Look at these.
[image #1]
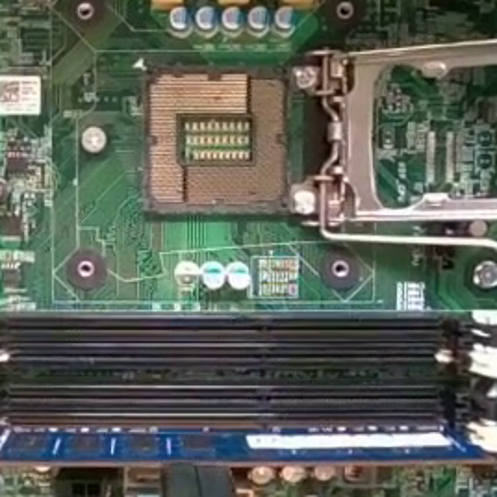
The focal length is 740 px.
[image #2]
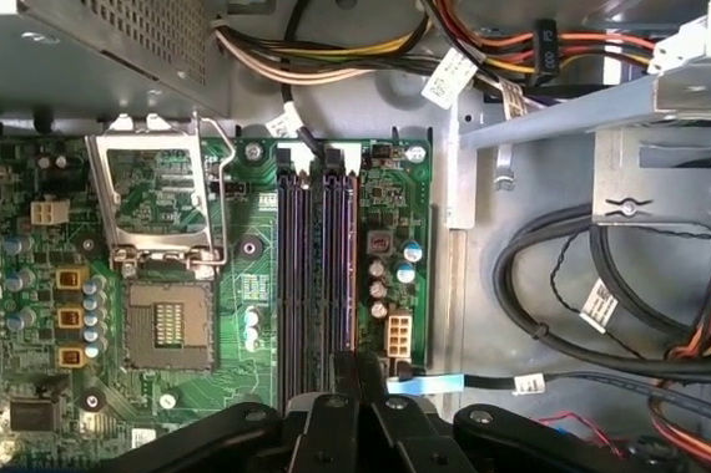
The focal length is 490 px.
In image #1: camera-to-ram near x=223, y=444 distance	196 mm.
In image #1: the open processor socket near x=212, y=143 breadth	39 mm.
